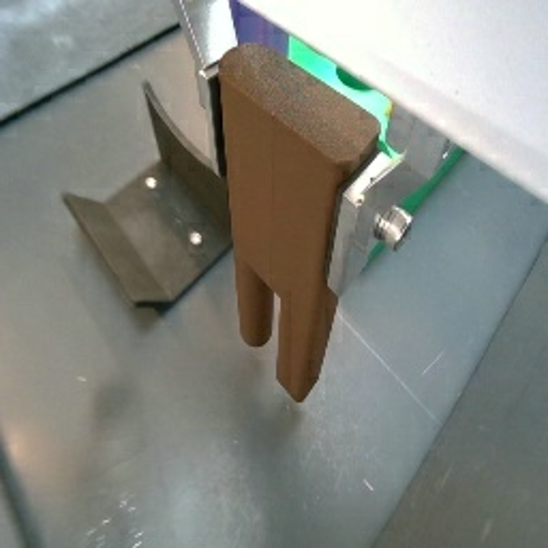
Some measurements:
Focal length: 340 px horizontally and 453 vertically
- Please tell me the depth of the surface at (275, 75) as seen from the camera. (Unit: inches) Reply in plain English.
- In this image, the depth of the surface at (275, 75) is roughly 4.8 inches.
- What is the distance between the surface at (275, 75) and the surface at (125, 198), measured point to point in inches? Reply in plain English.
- A string stretched from the surface at (275, 75) to the surface at (125, 198) would measure 10.3 inches.
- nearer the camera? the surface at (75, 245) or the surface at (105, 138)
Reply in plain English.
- Comparing the surface at (75, 245) and the surface at (105, 138), the smaller distance from the camera belongs to the surface at (75, 245).
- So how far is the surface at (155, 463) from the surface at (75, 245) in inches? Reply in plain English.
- The actual distance between the surface at (155, 463) and the surface at (75, 245) is close to 7.2 inches.
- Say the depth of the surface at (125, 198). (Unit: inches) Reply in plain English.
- The camera's distance to the surface at (125, 198) comes out to 13.4 inches.
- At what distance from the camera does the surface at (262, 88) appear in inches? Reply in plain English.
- Measured from the camera, the surface at (262, 88) is 4.7 inches away.
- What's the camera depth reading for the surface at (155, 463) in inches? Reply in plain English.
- In camera coordinates, the surface at (155, 463) has a depth of 9.5 inches.
